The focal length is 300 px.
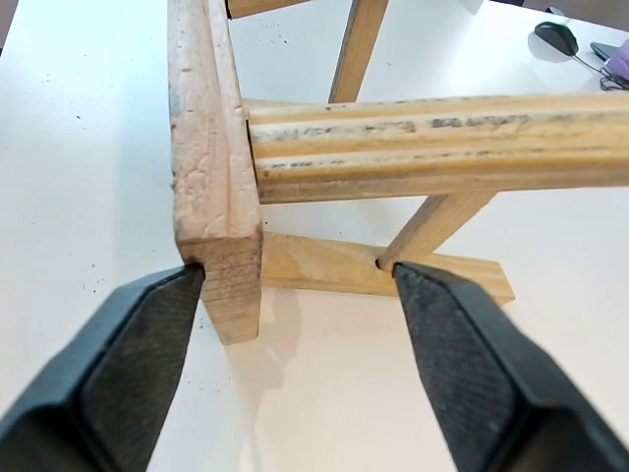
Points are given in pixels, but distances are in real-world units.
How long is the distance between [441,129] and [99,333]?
109 millimetres

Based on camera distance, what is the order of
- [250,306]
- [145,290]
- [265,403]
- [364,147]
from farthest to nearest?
1. [265,403]
2. [250,306]
3. [364,147]
4. [145,290]

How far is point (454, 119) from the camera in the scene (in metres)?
0.099

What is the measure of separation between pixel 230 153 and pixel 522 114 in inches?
3.73

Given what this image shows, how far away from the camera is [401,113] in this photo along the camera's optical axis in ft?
0.330

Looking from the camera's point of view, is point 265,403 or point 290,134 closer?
point 290,134

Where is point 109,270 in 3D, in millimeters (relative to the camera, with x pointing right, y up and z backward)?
(-134, -12, -201)

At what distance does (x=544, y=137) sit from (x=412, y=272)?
0.061 metres

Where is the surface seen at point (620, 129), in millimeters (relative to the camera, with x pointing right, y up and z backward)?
(102, 40, -95)

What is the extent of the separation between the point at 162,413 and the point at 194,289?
1.29 inches

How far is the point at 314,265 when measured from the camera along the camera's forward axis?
0.718ft

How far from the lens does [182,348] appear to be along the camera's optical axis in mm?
85

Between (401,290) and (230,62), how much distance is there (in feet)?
0.336

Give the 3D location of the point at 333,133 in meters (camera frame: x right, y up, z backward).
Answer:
(0.008, 0.039, -0.099)

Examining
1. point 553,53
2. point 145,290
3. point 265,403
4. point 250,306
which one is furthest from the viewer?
point 553,53

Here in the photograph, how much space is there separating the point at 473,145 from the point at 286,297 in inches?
6.05

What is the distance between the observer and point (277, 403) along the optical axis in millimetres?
179

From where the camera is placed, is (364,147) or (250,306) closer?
(364,147)

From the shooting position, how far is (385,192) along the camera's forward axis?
0.099 m

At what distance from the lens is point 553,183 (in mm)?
104

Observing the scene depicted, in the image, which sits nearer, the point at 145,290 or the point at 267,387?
the point at 145,290

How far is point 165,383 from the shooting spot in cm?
7.6

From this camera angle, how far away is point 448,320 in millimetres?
70
